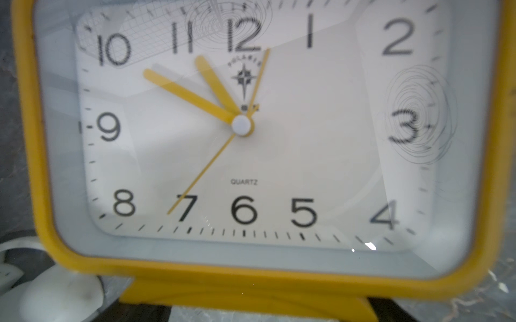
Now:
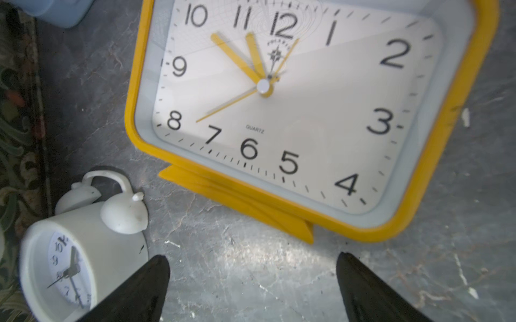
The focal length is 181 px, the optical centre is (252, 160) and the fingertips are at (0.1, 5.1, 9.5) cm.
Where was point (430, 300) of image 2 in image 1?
[463, 307]
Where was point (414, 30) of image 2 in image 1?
[412, 3]
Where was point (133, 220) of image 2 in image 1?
[79, 304]
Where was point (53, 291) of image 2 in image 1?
out of view
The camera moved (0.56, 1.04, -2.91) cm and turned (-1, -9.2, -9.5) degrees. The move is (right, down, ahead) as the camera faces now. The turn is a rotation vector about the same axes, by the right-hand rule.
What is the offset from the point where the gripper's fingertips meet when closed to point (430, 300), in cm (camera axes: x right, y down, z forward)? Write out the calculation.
Same point in image 1: (463, 307)
Lens distortion: small
Corrected for the turn = (463, 307) rotated by (1, 9.2, 9.5) degrees = (506, 376)
Shift in x = 506 - 430 = 76 px
Pixels from centre = 506 - 252 = 254 px
Depth = (focal length * move right - pixels from centre * move ahead) / shift = (181 * 0.56 - 254 * (-2.91)) / 76 = (101.36 - (-739.14)) / 76 = 840.5 / 76 = 11.1 cm
Right of the camera: about 11.0 cm
Down from the camera: about 8.1 cm
Offset = (right, down, depth) - fingertips = (11.0, 8.1, 11.1) - (0.1, 5.1, 9.5) = (10.9, 3.0, 1.6) cm
Between the fingers? no
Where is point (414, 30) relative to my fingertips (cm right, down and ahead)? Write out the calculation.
Same point in image 1: (412, 3)
Lens distortion: small
Corrected for the turn = (412, 3) rotated by (1, 9.2, 9.5) degrees = (508, 3)
Shift in x = 508 - 414 = 94 px
Pixels from centre = 508 - 252 = 256 px
Depth = (focal length * move right - pixels from centre * move ahead) / shift = (181 * 0.56 - 256 * (-2.91)) / 94 = (101.36 - (-744.96)) / 94 = 846.32 / 94 = 9.0 cm
Right of the camera: about 8.1 cm
Down from the camera: about -6.1 cm
Offset = (right, down, depth) - fingertips = (8.1, -6.1, 9.0) - (0.1, 5.1, 9.5) = (8.0, -11.2, -0.5) cm
Between the fingers? no
